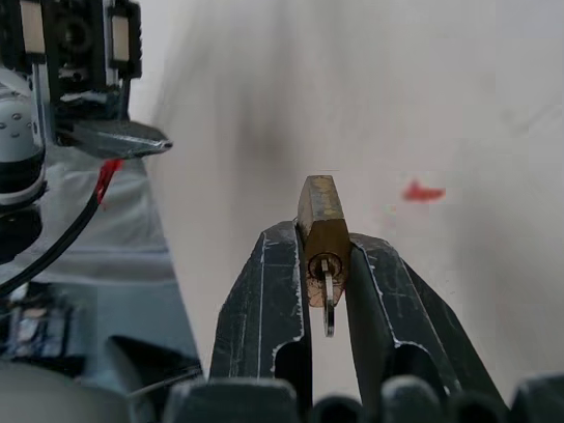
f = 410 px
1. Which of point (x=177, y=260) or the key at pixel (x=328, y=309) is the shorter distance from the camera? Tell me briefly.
Closer: the key at pixel (x=328, y=309)
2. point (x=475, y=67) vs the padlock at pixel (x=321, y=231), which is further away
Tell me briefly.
point (x=475, y=67)
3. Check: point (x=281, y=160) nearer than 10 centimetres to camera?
no
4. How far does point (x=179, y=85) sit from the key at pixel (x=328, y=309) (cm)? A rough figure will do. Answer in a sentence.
My estimate is 30 centimetres.
